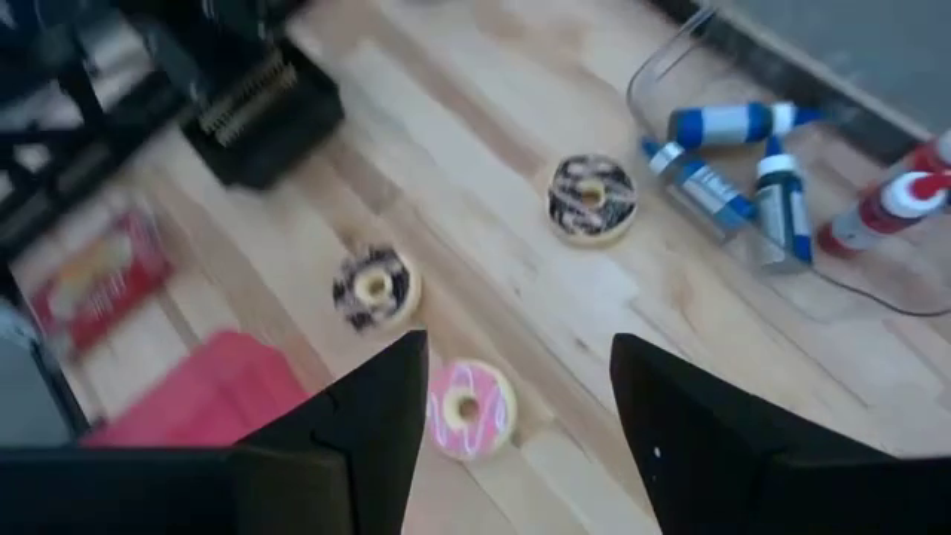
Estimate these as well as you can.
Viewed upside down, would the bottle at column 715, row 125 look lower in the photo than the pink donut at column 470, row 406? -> yes
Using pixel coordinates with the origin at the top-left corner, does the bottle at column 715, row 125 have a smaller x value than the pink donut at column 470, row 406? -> no
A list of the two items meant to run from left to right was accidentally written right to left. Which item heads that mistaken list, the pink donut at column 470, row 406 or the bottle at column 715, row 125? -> the bottle
